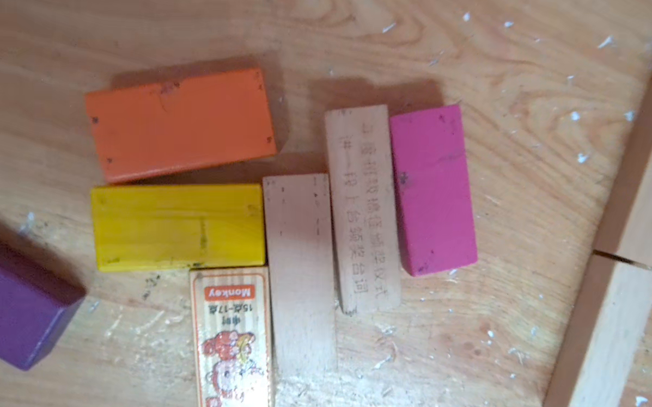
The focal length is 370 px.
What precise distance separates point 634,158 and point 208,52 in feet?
0.610

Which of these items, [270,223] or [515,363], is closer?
[270,223]

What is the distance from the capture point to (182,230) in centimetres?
13.5

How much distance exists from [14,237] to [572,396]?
241mm

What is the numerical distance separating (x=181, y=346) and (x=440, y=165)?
4.96 inches

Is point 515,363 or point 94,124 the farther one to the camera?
point 515,363

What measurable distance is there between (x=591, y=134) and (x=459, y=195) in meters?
0.073

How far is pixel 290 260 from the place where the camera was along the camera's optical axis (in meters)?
0.139

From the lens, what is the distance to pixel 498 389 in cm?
16.7

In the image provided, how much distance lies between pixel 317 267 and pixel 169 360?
0.240 ft

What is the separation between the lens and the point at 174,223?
0.134 m

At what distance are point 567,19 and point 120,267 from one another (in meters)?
0.202

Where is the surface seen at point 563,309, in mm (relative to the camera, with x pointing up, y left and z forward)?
(-47, -113, 168)

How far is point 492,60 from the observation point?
0.508 ft

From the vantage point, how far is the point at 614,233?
0.158 metres

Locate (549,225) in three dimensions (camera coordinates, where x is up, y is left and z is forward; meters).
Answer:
(-0.010, -0.102, 0.163)

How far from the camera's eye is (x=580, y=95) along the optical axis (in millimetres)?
160

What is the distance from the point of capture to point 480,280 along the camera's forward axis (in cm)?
16.2

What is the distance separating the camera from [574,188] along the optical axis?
0.163 m

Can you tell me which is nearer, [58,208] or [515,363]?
[58,208]

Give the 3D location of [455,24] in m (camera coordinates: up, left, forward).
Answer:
(0.068, -0.053, 0.152)
